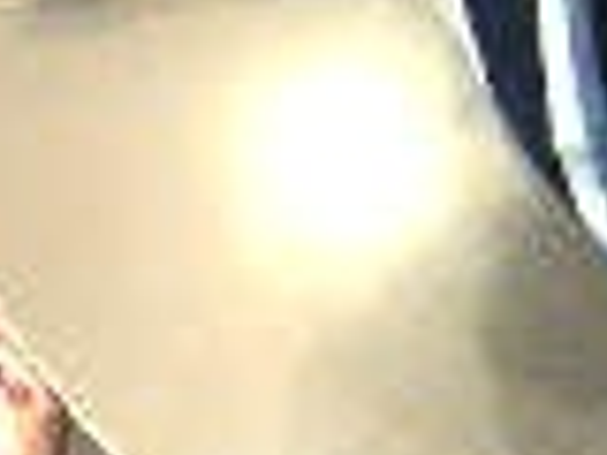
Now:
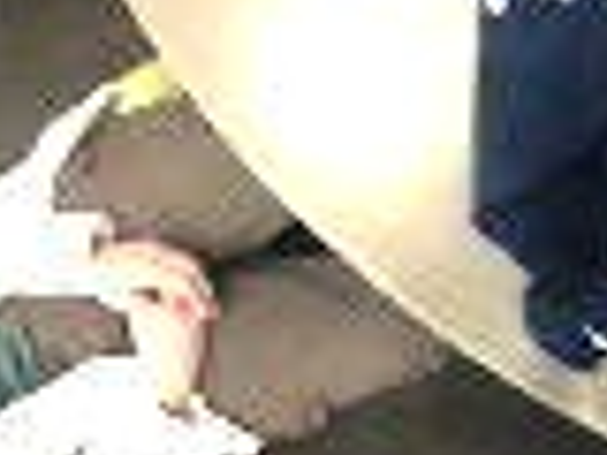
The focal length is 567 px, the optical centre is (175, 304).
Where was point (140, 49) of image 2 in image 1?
hidden
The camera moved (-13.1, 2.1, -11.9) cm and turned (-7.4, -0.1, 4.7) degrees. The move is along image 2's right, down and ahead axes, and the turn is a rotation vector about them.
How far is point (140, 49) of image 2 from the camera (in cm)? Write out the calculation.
Same point in image 1: hidden, so can't triangulate
Estimated depth: about 122.7 cm
